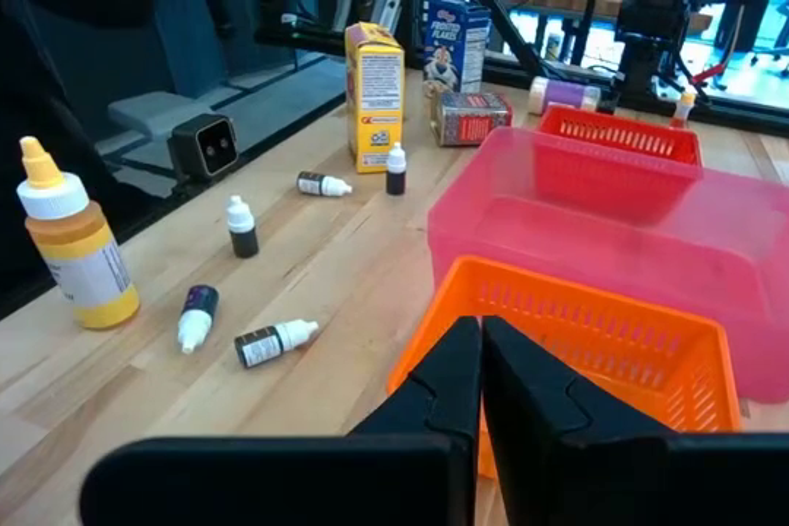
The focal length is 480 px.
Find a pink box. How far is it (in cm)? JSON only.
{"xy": [685, 235], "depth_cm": 42.1}
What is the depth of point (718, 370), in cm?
23.4
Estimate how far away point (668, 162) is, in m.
0.394
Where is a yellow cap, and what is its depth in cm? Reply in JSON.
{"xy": [46, 176], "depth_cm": 24.3}
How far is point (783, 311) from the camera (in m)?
0.334
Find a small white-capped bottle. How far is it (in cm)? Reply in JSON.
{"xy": [263, 344], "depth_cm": 27.6}
